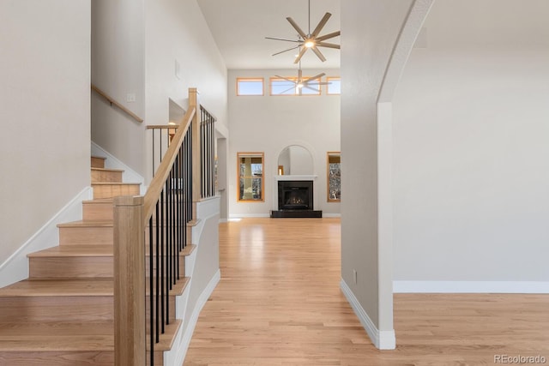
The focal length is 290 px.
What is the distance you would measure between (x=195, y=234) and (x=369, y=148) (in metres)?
1.66

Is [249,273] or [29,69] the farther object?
[249,273]

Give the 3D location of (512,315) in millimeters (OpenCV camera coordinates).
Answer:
(2148, 1192, 2635)

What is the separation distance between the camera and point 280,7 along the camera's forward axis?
651 centimetres

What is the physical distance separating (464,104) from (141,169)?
4.14 metres

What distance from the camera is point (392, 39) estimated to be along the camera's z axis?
1.87 metres

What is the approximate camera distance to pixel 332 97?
10.1 m

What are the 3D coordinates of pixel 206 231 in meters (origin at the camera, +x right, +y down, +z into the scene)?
(-0.70, 0.51, 3.02)

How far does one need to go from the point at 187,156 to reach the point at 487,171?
3.17 metres

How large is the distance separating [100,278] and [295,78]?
362 inches

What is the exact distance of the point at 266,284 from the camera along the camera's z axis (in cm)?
346

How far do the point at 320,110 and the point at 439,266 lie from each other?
776 cm

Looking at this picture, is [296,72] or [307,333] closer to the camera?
[307,333]

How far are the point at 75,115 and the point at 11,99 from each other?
28.6 inches

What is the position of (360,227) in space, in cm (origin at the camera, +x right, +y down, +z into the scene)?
(77, 40, 261)

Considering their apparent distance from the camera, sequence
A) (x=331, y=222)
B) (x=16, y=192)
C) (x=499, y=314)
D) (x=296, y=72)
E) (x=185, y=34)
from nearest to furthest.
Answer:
1. (x=16, y=192)
2. (x=499, y=314)
3. (x=185, y=34)
4. (x=331, y=222)
5. (x=296, y=72)

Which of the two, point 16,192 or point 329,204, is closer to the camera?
point 16,192

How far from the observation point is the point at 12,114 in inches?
82.3

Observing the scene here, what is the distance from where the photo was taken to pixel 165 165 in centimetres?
183

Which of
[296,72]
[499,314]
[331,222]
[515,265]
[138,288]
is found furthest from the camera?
[296,72]

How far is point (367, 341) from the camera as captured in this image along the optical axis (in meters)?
2.23

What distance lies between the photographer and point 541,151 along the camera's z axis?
319 centimetres

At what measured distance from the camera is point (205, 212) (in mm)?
3020
